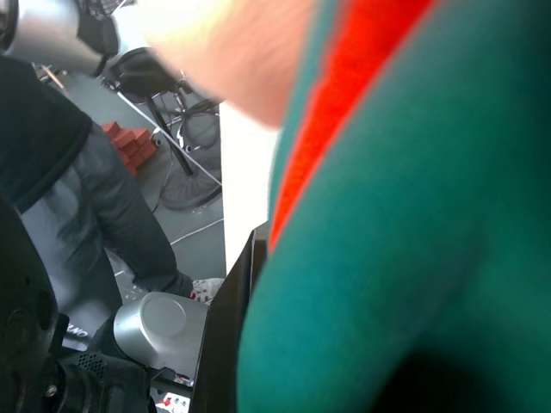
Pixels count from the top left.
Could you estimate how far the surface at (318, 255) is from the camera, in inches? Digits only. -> 2.1
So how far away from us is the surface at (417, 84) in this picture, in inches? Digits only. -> 2.0
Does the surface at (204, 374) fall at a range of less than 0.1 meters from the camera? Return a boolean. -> true
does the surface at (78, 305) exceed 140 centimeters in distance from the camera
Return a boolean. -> false
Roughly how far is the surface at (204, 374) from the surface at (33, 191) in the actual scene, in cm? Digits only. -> 66.4
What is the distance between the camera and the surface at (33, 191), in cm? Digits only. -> 58.4
